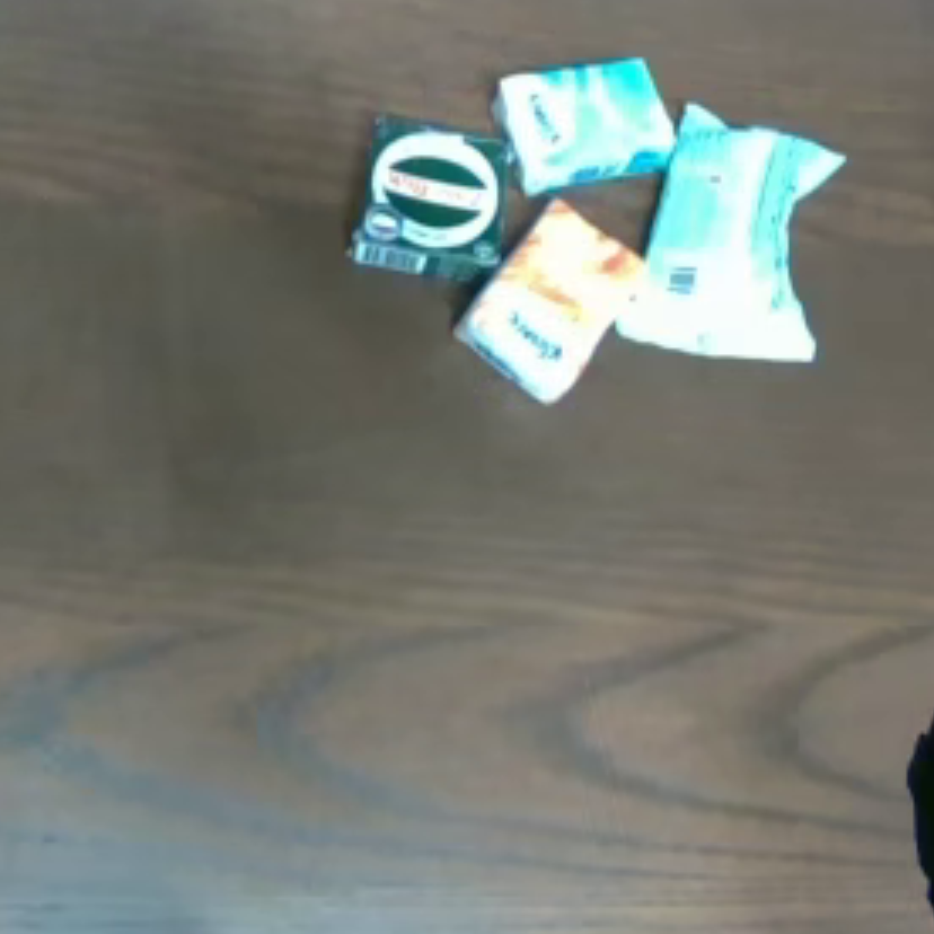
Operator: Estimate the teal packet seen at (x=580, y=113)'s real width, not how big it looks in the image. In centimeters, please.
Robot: I'd say 7.3 cm.
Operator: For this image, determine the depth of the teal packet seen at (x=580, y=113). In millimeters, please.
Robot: It's roughly 496 mm from the lens.
